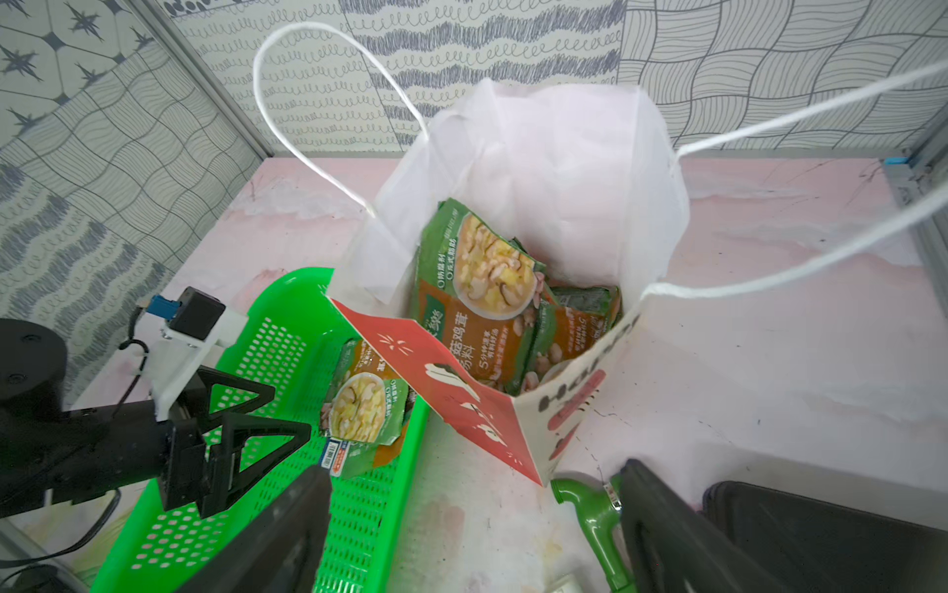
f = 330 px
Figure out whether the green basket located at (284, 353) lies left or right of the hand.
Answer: left
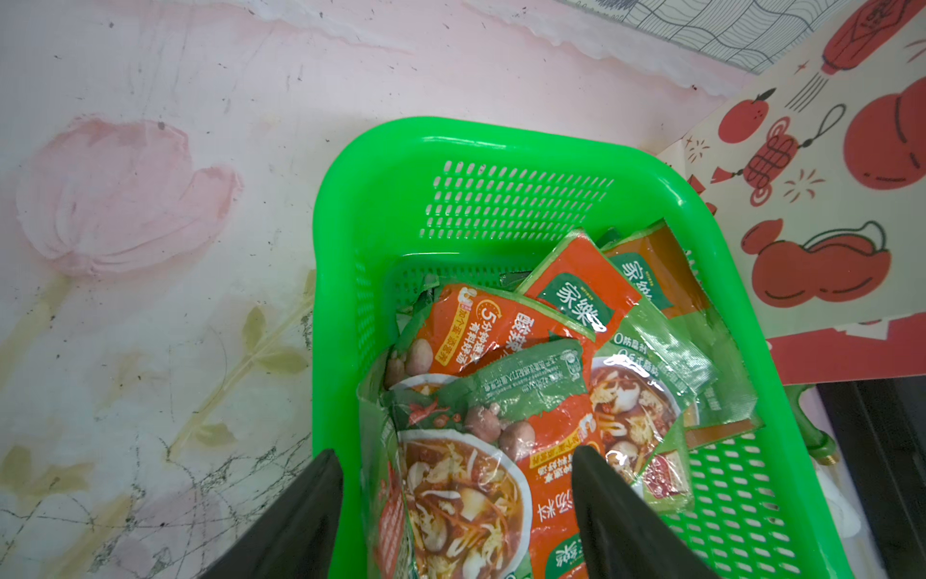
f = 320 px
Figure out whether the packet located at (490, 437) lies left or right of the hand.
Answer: right
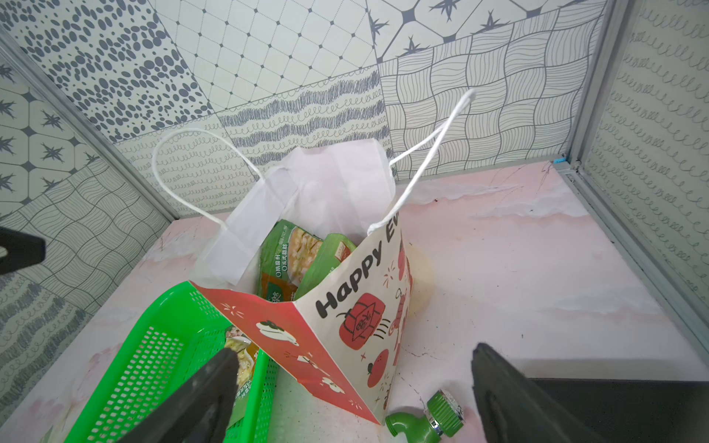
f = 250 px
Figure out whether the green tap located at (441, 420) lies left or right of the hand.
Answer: right
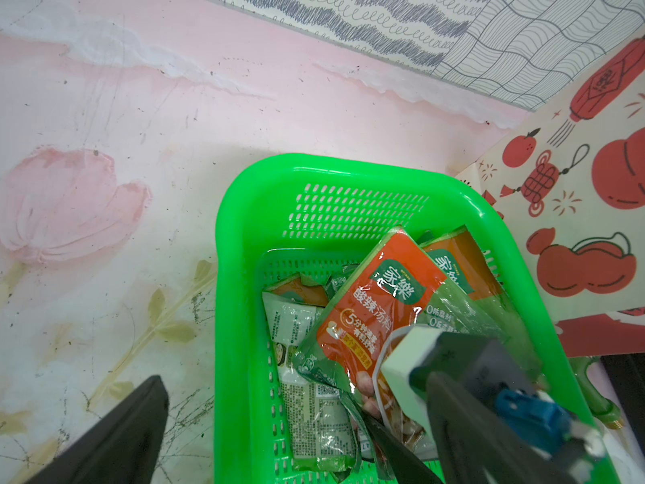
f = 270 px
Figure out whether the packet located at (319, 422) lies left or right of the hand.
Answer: right
